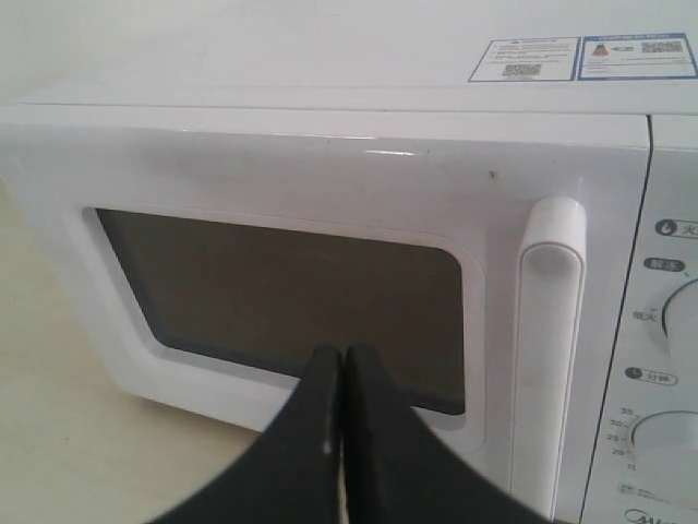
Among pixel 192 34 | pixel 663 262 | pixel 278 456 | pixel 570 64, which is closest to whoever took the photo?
pixel 278 456

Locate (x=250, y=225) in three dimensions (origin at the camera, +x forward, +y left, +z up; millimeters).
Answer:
(278, 50, 7)

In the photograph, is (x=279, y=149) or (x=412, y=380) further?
(x=412, y=380)

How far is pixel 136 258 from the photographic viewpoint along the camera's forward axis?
339mm

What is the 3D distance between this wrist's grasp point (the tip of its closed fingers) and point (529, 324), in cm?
9.9

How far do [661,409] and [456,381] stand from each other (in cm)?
9.5

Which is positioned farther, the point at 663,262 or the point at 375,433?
the point at 663,262

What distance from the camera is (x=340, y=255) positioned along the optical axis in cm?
26.6

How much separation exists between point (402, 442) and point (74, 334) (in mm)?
544

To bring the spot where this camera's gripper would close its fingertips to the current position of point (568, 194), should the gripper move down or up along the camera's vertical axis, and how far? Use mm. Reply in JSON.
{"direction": "up", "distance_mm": 48}

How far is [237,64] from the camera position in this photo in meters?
0.336

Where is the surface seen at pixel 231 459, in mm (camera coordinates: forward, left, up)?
(399, 85, -161)

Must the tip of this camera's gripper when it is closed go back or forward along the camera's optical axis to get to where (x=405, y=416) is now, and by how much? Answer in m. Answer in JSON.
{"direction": "back", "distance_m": 0.034}

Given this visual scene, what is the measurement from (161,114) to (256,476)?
239 millimetres

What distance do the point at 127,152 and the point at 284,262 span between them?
0.315ft

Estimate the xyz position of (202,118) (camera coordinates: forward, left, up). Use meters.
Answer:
(0.261, 0.070, 0.059)

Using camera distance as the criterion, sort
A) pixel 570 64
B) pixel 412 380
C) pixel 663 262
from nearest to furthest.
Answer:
pixel 663 262 → pixel 570 64 → pixel 412 380

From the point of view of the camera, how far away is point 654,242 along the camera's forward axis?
0.632 feet

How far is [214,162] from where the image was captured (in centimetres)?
25.2

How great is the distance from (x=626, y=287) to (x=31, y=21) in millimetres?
713

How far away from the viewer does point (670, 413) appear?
233 millimetres

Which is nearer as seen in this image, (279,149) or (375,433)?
(375,433)

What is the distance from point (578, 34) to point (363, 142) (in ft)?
0.494

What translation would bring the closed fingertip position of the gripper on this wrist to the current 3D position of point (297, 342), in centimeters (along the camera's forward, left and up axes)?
(20.9, 3.0, -3.1)

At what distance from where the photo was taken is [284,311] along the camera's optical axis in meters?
0.315

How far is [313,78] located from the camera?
29.1 cm

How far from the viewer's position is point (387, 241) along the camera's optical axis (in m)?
0.243
